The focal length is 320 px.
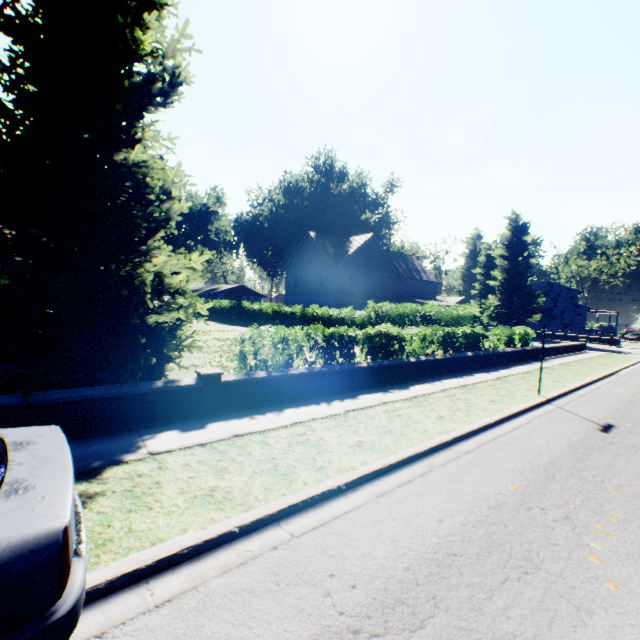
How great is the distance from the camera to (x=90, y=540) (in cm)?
306

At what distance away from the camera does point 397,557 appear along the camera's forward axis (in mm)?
3221

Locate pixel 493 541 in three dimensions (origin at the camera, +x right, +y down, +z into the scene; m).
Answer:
(1.91, 2.44, 3.53)

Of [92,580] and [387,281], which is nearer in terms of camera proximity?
[92,580]

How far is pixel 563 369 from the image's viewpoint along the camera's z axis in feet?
50.4

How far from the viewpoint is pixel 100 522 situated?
3.31 meters

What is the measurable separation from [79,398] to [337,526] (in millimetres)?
4565

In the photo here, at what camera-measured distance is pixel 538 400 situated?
9.28 metres

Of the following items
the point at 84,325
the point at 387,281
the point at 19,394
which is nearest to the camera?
the point at 19,394

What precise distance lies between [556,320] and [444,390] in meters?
59.9

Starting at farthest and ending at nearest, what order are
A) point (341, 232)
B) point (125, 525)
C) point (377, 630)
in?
1. point (341, 232)
2. point (125, 525)
3. point (377, 630)

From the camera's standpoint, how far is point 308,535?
3.46 m

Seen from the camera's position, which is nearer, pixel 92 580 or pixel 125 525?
pixel 92 580

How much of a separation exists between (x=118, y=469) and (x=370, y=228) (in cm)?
4690

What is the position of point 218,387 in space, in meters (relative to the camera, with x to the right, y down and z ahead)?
(-2.12, 1.41, 6.70)

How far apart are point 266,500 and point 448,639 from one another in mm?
2160

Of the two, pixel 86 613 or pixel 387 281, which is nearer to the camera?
pixel 86 613

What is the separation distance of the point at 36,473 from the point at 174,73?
7.59 m

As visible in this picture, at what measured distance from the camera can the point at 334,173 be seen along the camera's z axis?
179 feet

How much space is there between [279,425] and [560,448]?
546cm

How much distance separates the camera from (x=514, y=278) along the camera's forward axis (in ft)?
133

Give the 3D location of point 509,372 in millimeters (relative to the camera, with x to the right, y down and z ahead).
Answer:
(8110, 2247, 13695)

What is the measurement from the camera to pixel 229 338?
20250mm
